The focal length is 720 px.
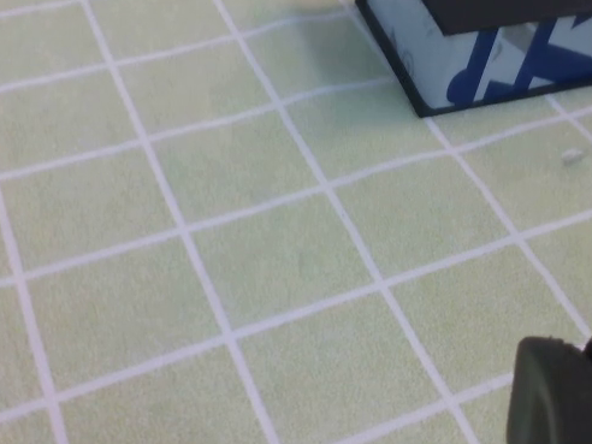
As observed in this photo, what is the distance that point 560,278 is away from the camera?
0.729 ft

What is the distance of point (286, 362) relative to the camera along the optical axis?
19.9 centimetres

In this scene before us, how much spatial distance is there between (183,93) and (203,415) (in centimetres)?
12.1

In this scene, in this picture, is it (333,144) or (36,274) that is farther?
(333,144)

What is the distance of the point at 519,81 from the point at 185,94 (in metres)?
0.119

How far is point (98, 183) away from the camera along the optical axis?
23.3cm

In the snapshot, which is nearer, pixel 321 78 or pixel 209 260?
pixel 209 260

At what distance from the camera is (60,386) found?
191mm

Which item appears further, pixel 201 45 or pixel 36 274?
pixel 201 45

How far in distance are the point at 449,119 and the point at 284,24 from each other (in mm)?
76

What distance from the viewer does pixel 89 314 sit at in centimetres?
20.4

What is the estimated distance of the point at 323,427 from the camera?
0.188 meters

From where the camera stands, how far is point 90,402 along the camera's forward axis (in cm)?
18.9

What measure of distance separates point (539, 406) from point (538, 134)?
17.9cm

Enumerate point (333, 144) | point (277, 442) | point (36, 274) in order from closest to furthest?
point (277, 442), point (36, 274), point (333, 144)

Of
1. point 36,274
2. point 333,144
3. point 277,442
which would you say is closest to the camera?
point 277,442

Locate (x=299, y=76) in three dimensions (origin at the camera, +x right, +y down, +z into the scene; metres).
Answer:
(0.001, -0.054, 0.269)

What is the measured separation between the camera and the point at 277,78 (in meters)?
0.268

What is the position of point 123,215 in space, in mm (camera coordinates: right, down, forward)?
(-54, -2, 226)

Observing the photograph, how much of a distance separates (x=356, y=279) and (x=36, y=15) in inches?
6.46

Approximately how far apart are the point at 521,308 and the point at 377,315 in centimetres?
4.3

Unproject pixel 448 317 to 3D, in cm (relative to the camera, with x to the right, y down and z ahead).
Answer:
(4.4, 2.8, 21.1)

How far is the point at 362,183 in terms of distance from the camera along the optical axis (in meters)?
0.240
